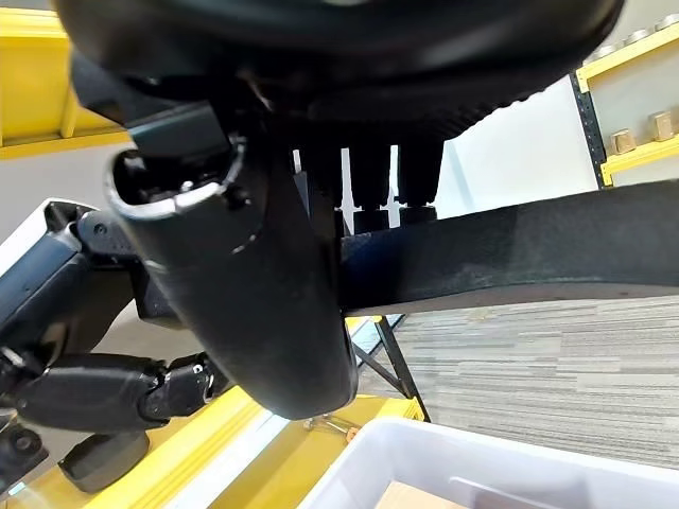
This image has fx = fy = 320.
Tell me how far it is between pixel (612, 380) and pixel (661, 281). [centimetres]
about 131.1 centimeters

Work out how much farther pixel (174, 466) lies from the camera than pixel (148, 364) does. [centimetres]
about 36.0 centimeters

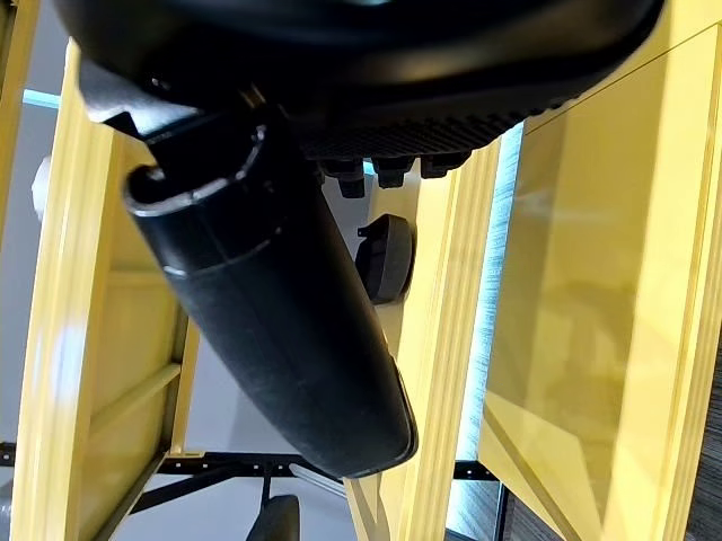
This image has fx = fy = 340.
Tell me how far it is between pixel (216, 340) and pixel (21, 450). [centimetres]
about 39.7 centimeters

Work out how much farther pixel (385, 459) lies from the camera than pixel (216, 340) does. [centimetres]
about 2.8 centimeters

